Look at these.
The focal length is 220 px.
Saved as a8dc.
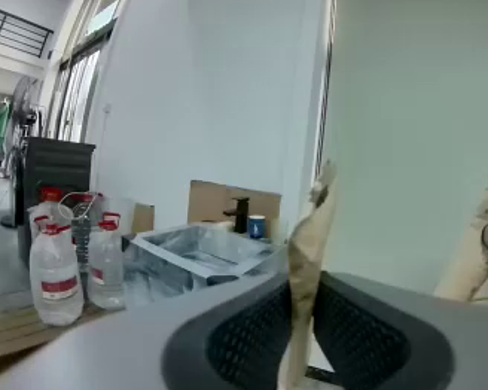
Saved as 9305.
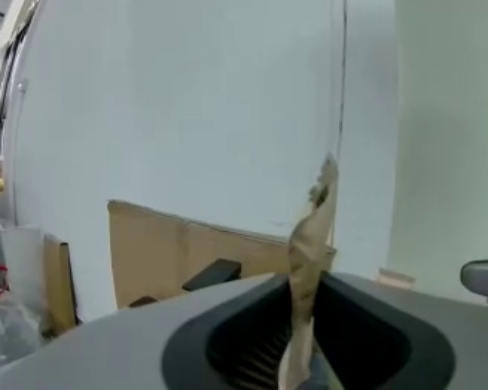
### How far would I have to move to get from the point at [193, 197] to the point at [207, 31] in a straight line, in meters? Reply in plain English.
The point at [193, 197] and the point at [207, 31] sit about 0.396 metres from each other.

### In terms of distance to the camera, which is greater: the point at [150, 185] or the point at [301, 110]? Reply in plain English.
Of the two, the point at [150, 185] and the point at [301, 110], the farther is the point at [150, 185].

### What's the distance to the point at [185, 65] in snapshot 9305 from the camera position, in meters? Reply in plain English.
The distance between the lens and the point at [185, 65] in snapshot 9305 is 0.504 metres.

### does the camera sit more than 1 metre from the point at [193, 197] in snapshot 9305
No

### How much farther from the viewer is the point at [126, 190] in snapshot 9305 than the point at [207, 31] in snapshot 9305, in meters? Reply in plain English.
The additional distance from the camera to the point at [126, 190] in snapshot 9305, beyond the point at [207, 31] in snapshot 9305, is 0.153 metres.

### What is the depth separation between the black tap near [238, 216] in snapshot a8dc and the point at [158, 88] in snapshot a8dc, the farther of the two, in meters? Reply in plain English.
The point at [158, 88] in snapshot a8dc is more remote from the camera than the black tap near [238, 216] in snapshot a8dc by 0.573 metres.

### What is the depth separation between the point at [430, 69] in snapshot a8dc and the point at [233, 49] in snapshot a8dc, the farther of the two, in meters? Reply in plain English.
The point at [233, 49] in snapshot a8dc sits deeper in the scene than the point at [430, 69] in snapshot a8dc, by 0.453 metres.

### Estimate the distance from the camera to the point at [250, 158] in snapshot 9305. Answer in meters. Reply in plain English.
The point at [250, 158] in snapshot 9305 appears at a camera distance of 0.438 metres.

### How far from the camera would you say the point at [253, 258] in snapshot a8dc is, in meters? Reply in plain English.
The point at [253, 258] in snapshot a8dc is at a depth of 0.847 metres.

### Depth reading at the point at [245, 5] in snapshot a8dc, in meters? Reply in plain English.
The depth at the point at [245, 5] in snapshot a8dc is 1.195 metres.

